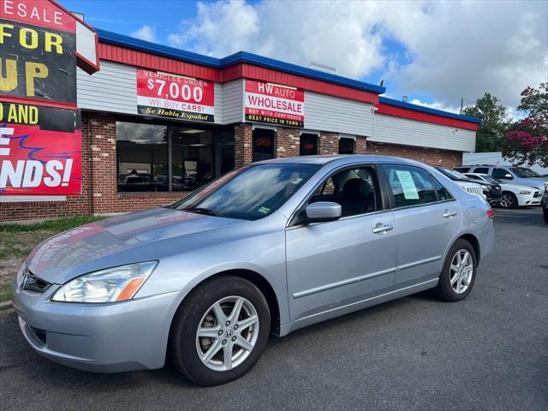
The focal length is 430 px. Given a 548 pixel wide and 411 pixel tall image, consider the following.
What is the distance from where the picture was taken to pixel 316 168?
12.4 ft

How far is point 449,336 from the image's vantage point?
150 inches

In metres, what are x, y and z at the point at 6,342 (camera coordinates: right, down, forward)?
(-2.26, 1.16, 3.61)

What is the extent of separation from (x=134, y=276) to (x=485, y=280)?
4.89 meters

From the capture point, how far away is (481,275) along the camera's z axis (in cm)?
602

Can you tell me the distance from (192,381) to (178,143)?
10.4 metres

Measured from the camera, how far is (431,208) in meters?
4.38

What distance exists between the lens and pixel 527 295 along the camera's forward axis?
5.07m

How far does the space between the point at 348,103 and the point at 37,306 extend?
13627mm

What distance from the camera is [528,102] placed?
17578 mm

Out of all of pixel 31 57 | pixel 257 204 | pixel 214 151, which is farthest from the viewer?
pixel 214 151

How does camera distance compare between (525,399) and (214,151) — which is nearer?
(525,399)

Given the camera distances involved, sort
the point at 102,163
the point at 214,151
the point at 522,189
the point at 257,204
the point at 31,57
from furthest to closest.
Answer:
the point at 522,189
the point at 214,151
the point at 102,163
the point at 31,57
the point at 257,204

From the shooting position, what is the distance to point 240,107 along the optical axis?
12.0 m

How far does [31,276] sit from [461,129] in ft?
77.1

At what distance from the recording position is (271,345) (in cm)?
356

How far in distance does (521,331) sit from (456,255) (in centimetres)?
99

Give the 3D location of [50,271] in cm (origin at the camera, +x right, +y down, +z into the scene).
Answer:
(-144, 43, 276)

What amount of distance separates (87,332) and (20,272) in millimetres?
1087

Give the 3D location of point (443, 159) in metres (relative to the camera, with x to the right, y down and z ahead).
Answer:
(9.16, -2.47, 23.00)

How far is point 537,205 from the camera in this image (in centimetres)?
1688

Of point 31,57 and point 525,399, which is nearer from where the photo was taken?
point 525,399

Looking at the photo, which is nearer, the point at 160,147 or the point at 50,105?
the point at 50,105
